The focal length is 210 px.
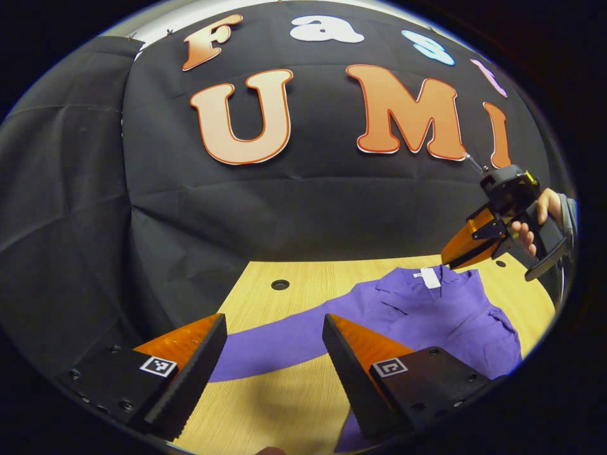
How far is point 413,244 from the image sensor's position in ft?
2.280

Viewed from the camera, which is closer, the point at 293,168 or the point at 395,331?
the point at 395,331

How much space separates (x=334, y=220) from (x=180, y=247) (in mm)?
595

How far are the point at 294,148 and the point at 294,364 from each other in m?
0.614

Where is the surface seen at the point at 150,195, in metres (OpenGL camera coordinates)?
(-0.549, 0.140, -0.573)

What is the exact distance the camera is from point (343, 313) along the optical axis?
18.65 inches

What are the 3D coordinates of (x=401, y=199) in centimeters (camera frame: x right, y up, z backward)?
(31.5, 10.2, -59.1)

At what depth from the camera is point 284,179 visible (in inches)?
23.42

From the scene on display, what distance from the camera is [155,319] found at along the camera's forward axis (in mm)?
602

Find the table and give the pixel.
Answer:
[305,392]

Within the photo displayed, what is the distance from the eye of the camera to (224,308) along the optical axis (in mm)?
496

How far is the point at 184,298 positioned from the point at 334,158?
0.837 metres

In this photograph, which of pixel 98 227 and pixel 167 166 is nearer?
pixel 98 227

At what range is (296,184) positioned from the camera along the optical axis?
60.0 cm

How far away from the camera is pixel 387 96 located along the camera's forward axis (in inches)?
16.94

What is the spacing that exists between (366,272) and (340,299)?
0.611 ft

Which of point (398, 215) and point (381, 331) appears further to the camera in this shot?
point (398, 215)

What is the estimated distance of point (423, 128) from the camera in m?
0.461
